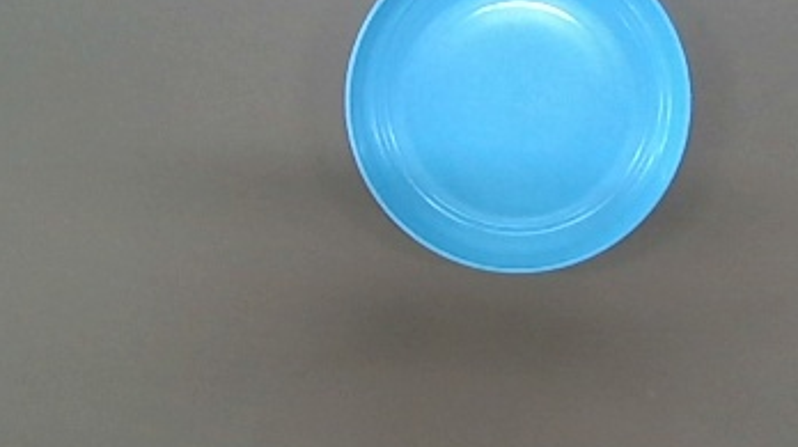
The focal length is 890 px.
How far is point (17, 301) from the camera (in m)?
0.56
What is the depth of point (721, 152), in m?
0.53
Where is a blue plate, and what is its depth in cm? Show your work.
Position in the image: (519, 74)
Endpoints: (347, 100), (689, 100)
Size in pixels = 689 - 347 = 342 px
Actual size ≈ 19.5 cm
Distance from the camera = focal length × actual size / size in pixels = 890 × 19.5 / 342 = 50.7 cm
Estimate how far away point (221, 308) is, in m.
0.56
